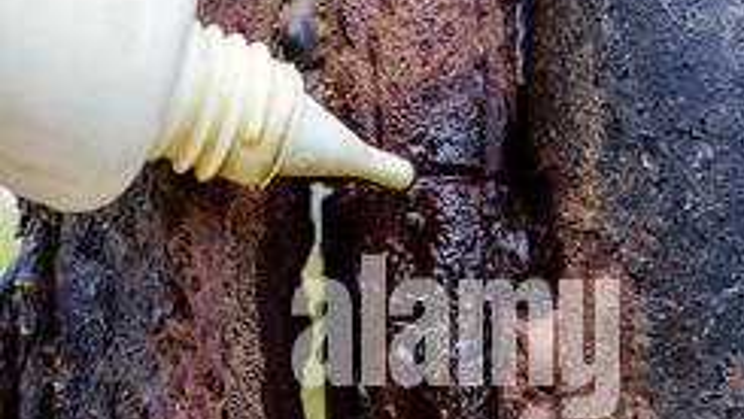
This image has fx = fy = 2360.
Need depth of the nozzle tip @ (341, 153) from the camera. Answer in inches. It's roughly 12.8 inches from the lens.
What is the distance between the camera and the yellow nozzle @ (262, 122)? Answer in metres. Maybe 0.314 metres.
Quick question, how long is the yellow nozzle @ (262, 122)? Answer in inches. Roughly 1.3 inches.
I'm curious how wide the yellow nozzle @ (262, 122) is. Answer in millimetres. I'd estimate 17 millimetres.
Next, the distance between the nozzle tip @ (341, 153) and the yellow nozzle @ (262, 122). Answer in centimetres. I get 1.5 centimetres.
